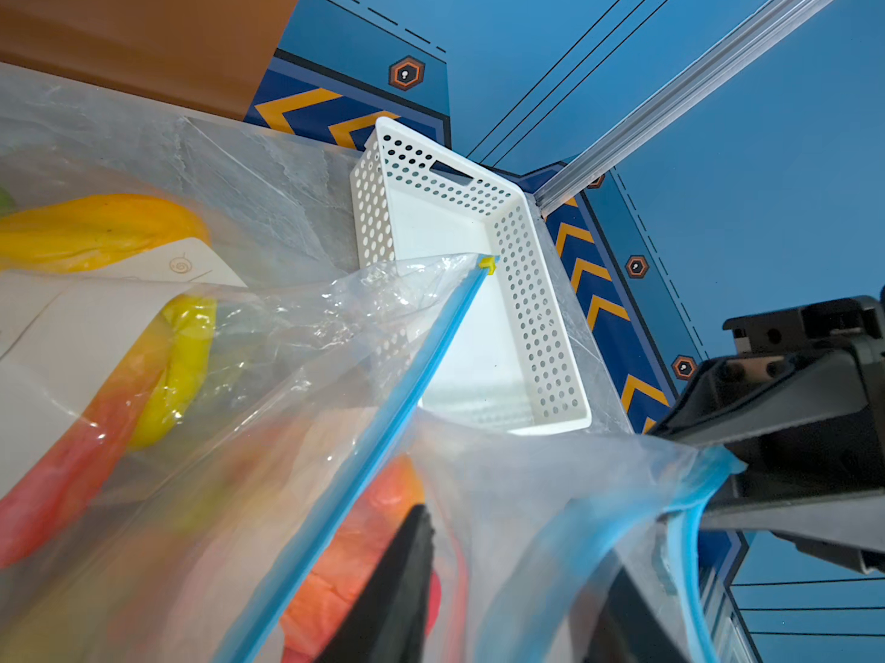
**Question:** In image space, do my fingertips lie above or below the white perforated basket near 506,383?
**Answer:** below

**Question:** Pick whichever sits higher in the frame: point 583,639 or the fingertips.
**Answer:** the fingertips

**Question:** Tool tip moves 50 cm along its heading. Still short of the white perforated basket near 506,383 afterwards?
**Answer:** no

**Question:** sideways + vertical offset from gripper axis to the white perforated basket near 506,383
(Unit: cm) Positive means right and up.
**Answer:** 0.8, -25.2

